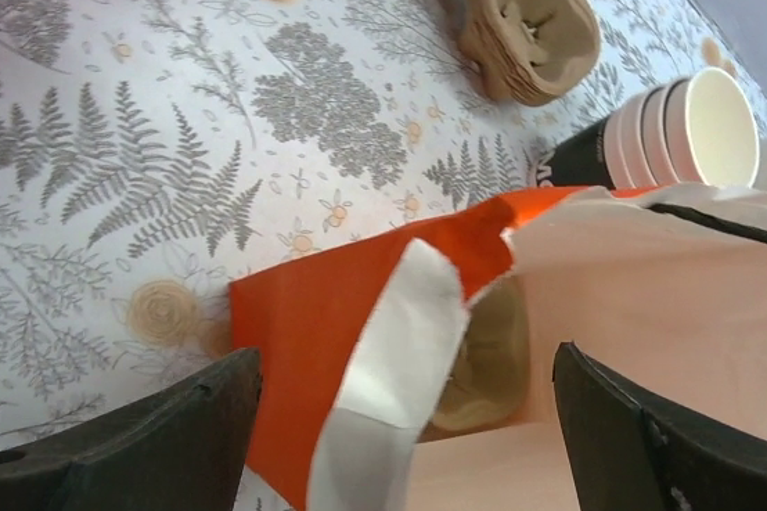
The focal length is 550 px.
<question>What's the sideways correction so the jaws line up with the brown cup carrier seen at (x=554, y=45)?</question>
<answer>12.0 cm to the right</answer>
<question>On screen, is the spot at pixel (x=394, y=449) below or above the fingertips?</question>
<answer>below</answer>
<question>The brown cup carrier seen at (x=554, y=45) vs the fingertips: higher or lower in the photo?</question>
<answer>higher</answer>
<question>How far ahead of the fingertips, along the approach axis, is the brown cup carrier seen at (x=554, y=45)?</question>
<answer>~37.1 cm</answer>
